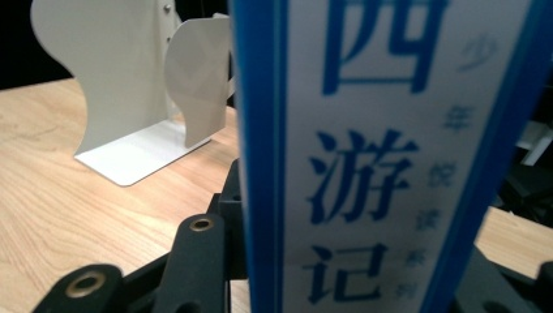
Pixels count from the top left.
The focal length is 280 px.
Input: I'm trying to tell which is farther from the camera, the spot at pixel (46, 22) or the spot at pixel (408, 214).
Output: The spot at pixel (46, 22)
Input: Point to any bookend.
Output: (123, 98)
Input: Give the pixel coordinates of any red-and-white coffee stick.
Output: Not found
